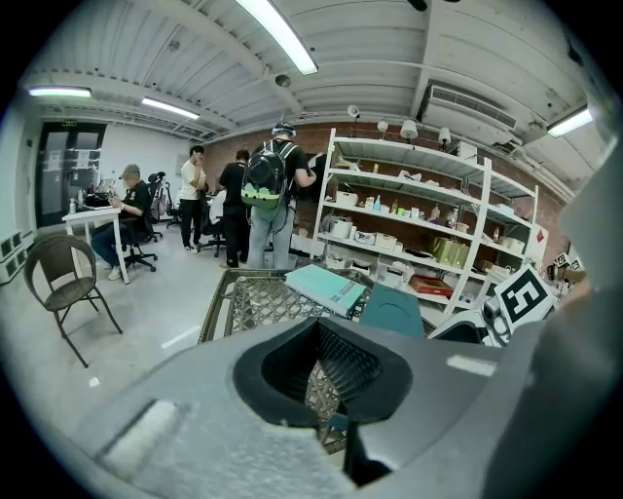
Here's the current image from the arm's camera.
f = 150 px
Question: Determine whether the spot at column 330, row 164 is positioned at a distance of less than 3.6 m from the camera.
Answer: Yes.

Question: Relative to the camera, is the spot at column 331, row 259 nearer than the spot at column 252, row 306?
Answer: No.

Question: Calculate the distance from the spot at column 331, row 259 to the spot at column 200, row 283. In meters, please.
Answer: 1.58 m.

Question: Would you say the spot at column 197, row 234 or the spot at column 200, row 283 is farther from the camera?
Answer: The spot at column 197, row 234.

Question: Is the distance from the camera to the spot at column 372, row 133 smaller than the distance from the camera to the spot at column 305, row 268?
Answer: No.

